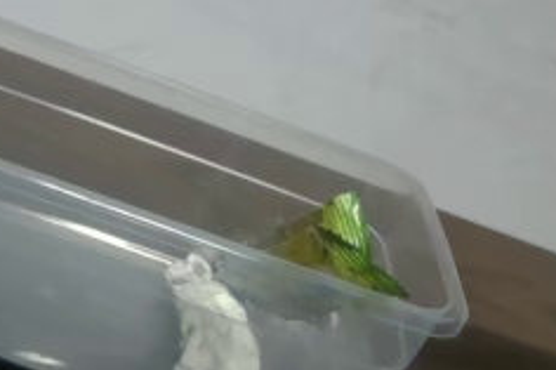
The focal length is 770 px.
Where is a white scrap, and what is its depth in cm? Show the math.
Location: (222, 352)
Edge pixels: (181, 342), (252, 335)
Size in the image = √((252 - 181)² + (342 - 335)²) = 71 px
Physical size ≈ 2.7 cm
Distance from the camera = focal length · physical size / size in the image = 770 · 2.7 / 71 = 29.3 cm
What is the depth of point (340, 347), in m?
0.291
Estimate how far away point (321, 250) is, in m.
0.276
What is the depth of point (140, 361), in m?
0.305
